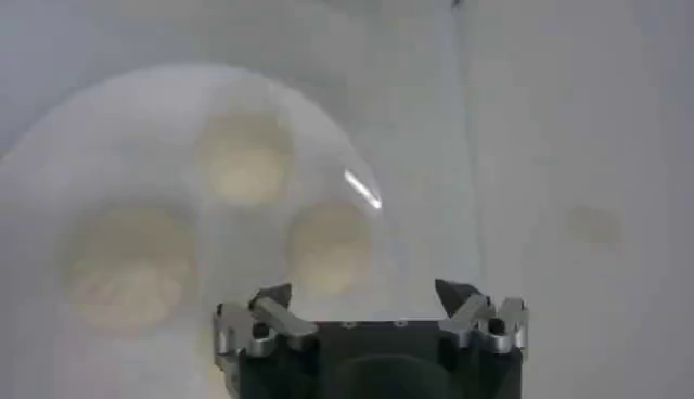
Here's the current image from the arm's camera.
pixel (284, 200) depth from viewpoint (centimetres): 33.0
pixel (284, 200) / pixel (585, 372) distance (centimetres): 35.7
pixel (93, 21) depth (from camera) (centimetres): 27.1
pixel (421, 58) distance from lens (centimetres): 48.0
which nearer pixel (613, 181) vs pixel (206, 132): pixel (206, 132)
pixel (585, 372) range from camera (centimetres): 37.2
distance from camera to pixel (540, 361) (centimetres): 41.0
